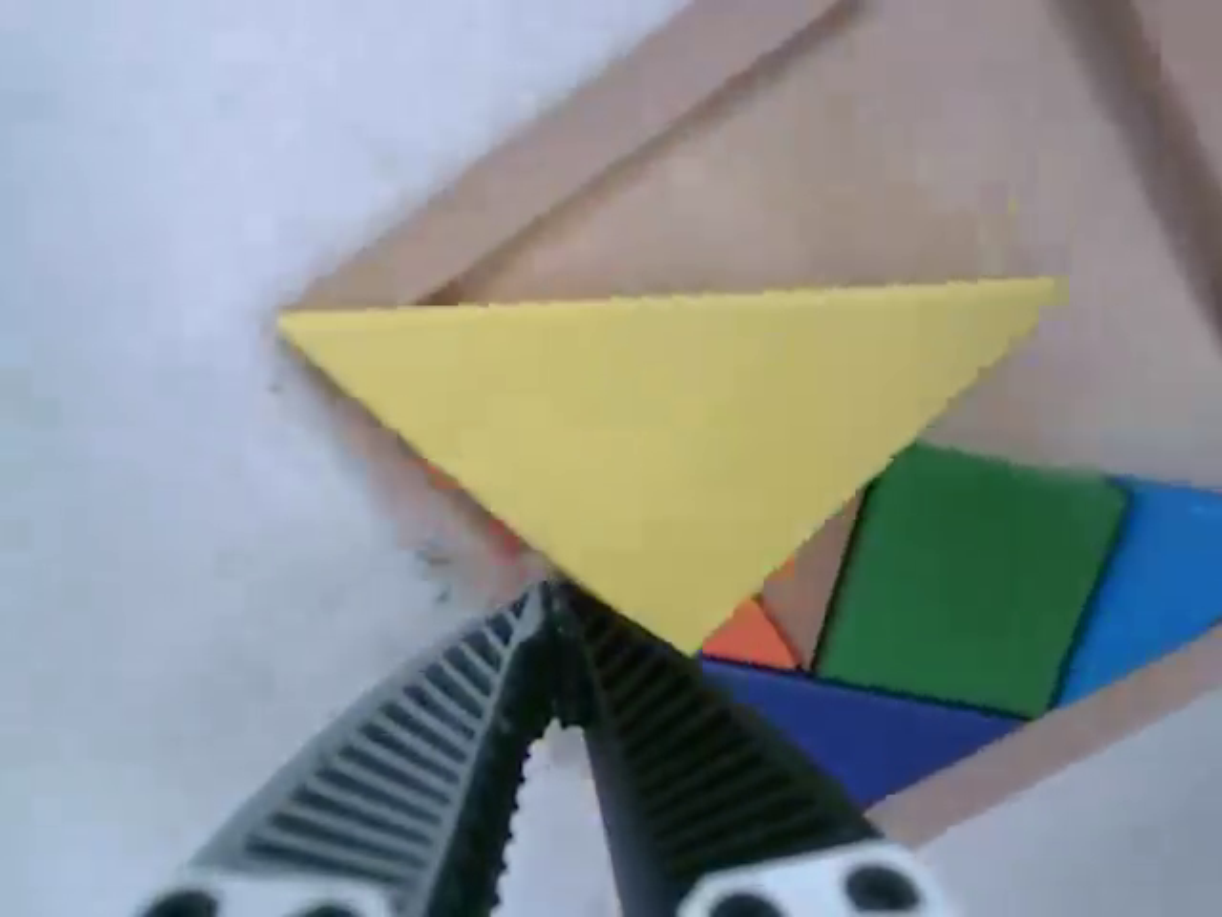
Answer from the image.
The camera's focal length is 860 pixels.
- How far does the camera sit from the yellow triangle located at (663, 440)?
A) 25.2 centimeters B) 11.8 centimeters
- B
- Find the real distance, not the image one, between the yellow triangle located at (663, 440) and the red triangle located at (749, 639).
A) 7.9 centimeters B) 1.7 centimeters C) 3.7 centimeters D) 17.0 centimeters
- C
- At what distance from the camera does the red triangle located at (749, 639) appear?
A) 4.6 centimeters B) 2.7 centimeters C) 13.4 centimeters D) 7.9 centimeters
- C
- How wide does the hand have to open to take the square located at (978, 554)?
A) 3.6 centimeters B) 5.3 centimeters
- A
- Camera-to-square located at (978, 554) range?
A) 12.8 centimeters B) 27.9 centimeters C) 60.6 centimeters D) 5.9 centimeters
- A
